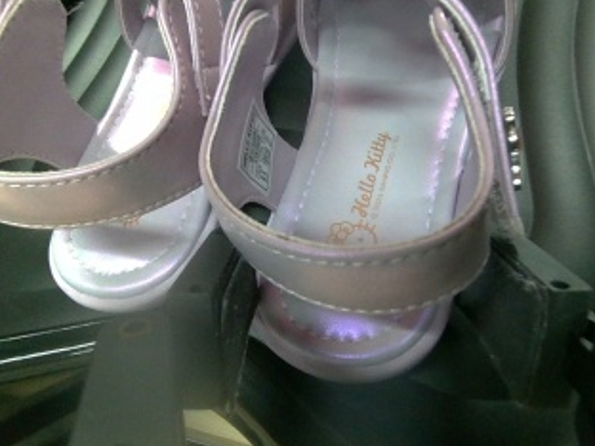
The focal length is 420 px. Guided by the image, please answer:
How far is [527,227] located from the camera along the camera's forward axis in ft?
0.38

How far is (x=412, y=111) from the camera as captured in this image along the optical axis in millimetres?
114

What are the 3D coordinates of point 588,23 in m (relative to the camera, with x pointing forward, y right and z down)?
(0.137, 0.101, -0.069)

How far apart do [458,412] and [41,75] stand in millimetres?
140

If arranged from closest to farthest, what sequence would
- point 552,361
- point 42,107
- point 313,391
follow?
point 552,361 < point 313,391 < point 42,107

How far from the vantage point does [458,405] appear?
0.270ft

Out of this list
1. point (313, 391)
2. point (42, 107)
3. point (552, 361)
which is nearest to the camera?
point (552, 361)

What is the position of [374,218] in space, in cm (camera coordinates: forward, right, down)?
(9.5, 1.8, -0.1)

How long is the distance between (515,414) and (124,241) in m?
0.09

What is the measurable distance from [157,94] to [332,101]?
2.66 inches

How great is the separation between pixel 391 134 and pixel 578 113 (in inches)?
2.60

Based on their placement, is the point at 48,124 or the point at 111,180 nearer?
the point at 111,180

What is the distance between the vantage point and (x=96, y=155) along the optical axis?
140mm

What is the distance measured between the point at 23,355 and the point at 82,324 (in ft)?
0.05

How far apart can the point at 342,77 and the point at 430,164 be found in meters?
0.04

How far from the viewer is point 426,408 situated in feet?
0.29

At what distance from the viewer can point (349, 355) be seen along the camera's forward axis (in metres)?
0.08

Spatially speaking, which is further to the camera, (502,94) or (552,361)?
(502,94)

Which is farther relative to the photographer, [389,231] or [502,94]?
[502,94]

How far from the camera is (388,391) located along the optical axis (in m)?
0.08

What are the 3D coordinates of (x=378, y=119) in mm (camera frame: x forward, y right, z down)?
(113, 22, -29)

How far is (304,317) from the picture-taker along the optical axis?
84mm

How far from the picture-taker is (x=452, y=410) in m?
0.09
